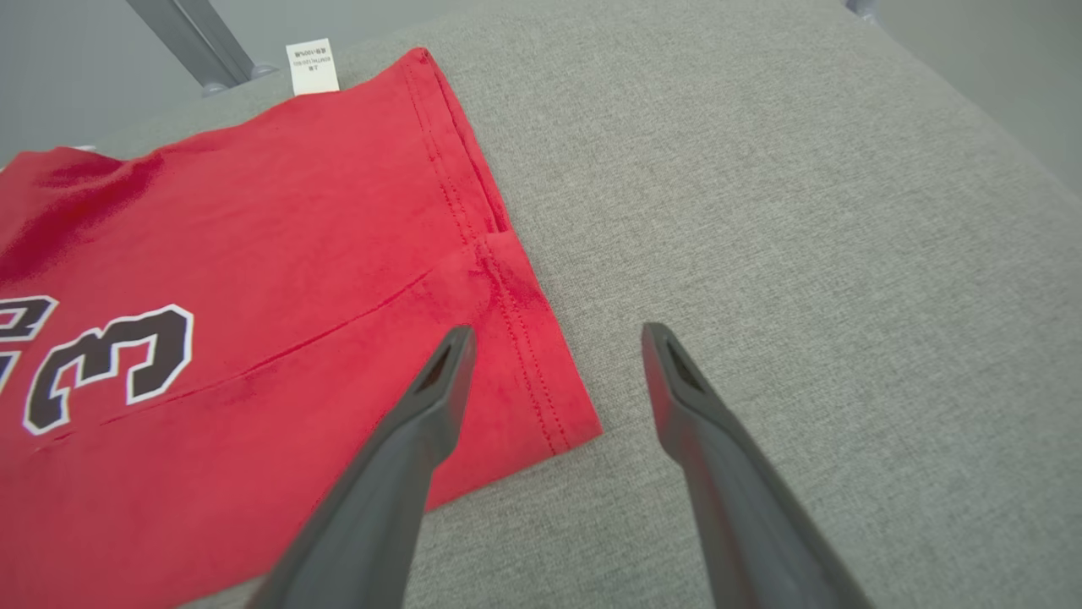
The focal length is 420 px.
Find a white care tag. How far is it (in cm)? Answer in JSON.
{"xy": [309, 56], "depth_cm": 24.3}
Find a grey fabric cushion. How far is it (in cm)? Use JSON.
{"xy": [767, 195], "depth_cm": 19.0}
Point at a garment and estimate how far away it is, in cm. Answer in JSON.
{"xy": [246, 269], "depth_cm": 18.9}
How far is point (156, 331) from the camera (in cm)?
17.8
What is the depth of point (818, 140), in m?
0.20
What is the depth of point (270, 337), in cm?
17.1
